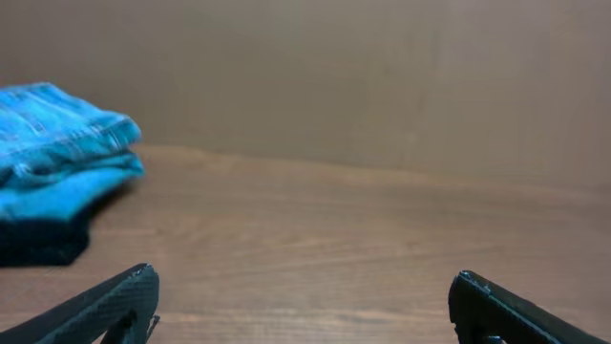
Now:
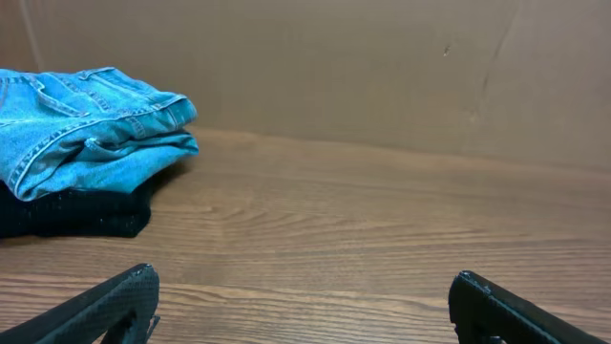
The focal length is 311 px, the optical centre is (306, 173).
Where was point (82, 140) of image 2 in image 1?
[10, 168]
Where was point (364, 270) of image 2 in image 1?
[303, 287]
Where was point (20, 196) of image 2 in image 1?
out of view
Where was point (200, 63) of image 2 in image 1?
[147, 80]
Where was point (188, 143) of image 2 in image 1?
[133, 164]
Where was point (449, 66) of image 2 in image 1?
[388, 90]
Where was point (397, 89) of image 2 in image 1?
[342, 109]
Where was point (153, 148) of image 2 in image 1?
[92, 171]
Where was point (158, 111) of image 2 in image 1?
[99, 132]
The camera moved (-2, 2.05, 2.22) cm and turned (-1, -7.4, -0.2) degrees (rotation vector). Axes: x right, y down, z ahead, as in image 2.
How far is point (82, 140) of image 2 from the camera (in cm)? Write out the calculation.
In image 1: (10, 168)
Lens distortion: small
Corrected for the turn = (10, 168) rotated by (1, 7.4, 0.2) degrees = (78, 162)
Shift in y = 162 - 140 = 22 px
Pixels from centre = 162 - 173 = -11 px
Depth = (focal length * move down - pixels from centre * move ahead) / shift = (311 * 2.05 - (-11) * 2.22) / 22 = (637.55 - (-24.42)) / 22 = 661.97 / 22 = 30.1 cm
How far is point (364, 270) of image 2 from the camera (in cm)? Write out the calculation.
In image 1: (303, 287)
Lens distortion: small
Corrected for the turn = (303, 287) rotated by (1, 7.4, 0.2) degrees = (343, 282)
Shift in x = 343 - 364 = -21 px
Pixels from centre = 343 - 306 = 37 px
Depth = (focal length * move right - pixels from centre * move ahead) / shift = (311 * (-2) - 37 * 2.22) / (-21) = (-622 - 82.14) / (-21) = -704.14 / (-21) = 33.5 cm
